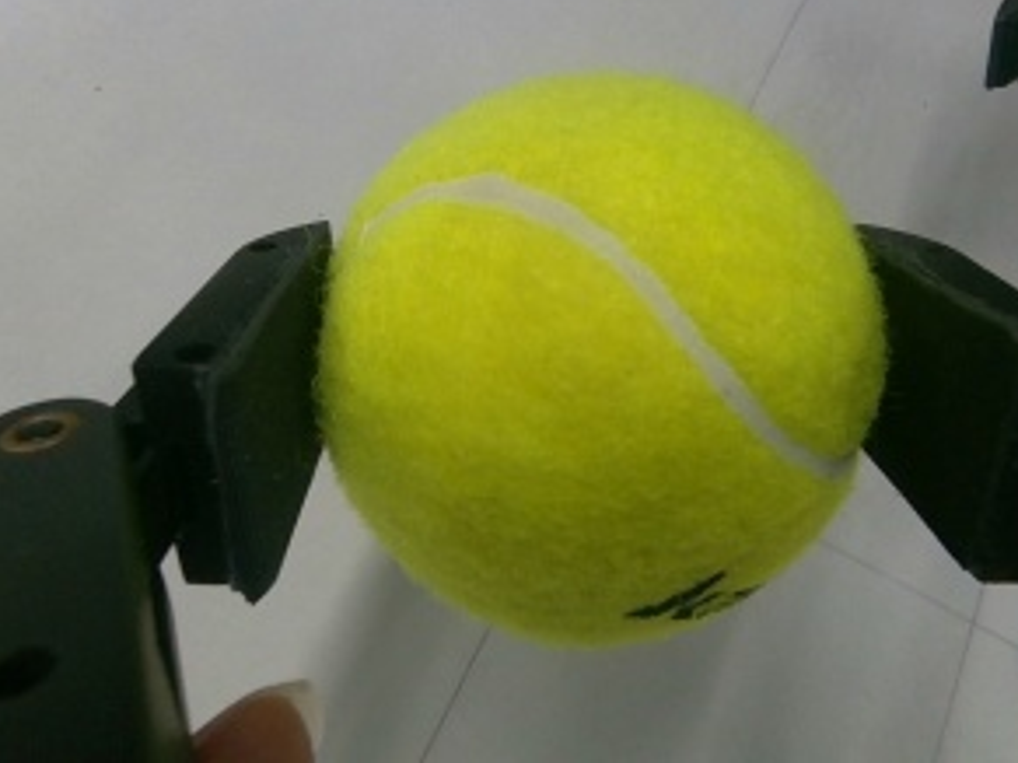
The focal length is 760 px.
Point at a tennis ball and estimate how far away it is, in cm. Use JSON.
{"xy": [603, 351], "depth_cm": 7.6}
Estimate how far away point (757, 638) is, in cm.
15.5
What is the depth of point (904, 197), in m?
0.20
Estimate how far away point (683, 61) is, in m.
0.20
